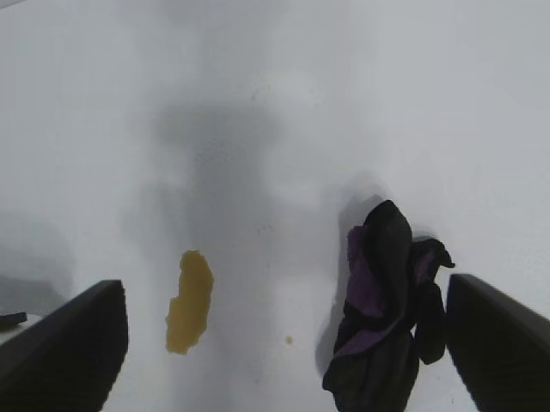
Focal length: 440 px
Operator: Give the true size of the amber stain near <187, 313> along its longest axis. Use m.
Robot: 0.077 meters.
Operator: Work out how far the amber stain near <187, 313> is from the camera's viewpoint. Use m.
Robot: 0.329 meters.
